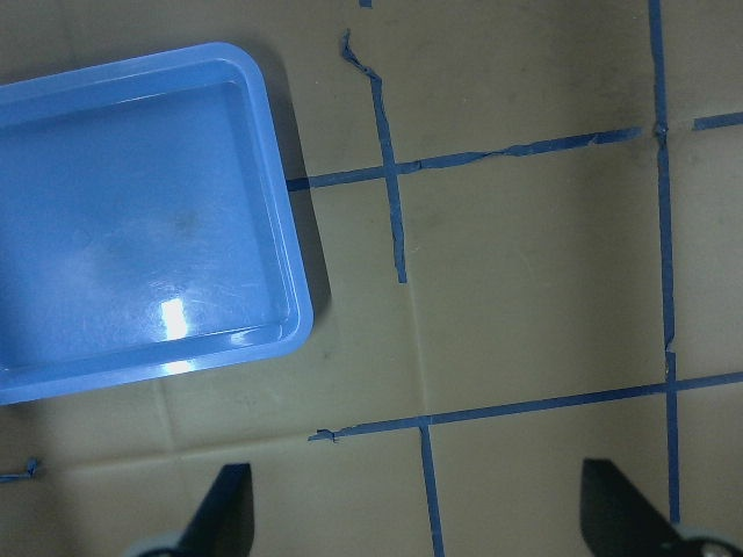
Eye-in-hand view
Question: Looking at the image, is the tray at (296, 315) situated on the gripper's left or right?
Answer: To grasp the tray at (296, 315), the jaws have to slide left.

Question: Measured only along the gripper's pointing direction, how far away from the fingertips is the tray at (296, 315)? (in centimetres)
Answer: In the pointing direction, the distance still to close between the jaws and the tray at (296, 315) is 31.9cm.

